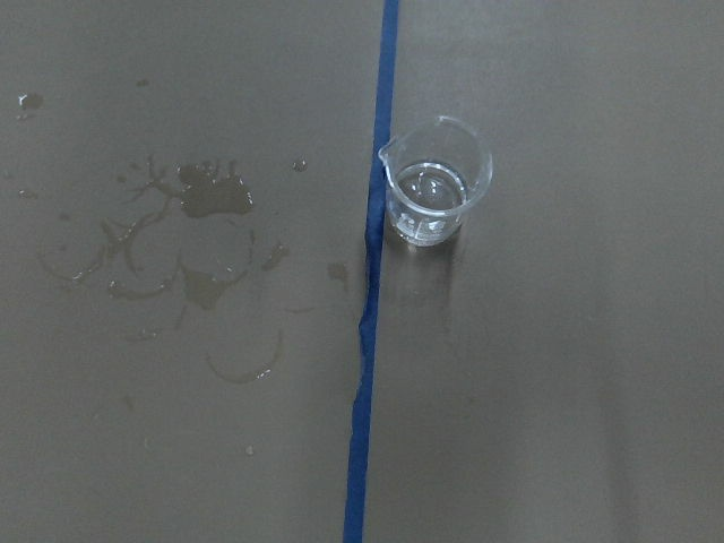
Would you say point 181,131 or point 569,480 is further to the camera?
point 181,131

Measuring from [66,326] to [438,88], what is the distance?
0.256m

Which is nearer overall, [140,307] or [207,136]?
[140,307]

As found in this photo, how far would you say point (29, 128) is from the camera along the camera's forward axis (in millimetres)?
317

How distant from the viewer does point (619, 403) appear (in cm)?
27.9

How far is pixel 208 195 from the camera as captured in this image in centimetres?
30.6

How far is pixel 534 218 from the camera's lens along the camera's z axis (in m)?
0.300

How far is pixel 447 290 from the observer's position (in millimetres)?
293

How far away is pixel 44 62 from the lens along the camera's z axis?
326 millimetres

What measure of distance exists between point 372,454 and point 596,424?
12.0 centimetres

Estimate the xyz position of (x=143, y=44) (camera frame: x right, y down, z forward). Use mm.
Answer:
(-138, -141, 328)

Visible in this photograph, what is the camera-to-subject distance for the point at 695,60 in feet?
1.047

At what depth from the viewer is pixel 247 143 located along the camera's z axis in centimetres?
31.3

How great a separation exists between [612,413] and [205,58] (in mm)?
314

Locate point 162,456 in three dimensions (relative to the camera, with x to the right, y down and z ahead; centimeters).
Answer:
(-10.6, 9.9, 27.7)

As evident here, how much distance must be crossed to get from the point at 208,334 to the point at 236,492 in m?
0.085

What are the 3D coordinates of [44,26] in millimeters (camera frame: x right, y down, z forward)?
(-203, -155, 332)

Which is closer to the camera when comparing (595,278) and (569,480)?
(569,480)

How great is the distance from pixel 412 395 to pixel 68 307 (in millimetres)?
198

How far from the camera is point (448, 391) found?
0.282 metres

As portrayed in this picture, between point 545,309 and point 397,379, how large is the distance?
9.1 centimetres
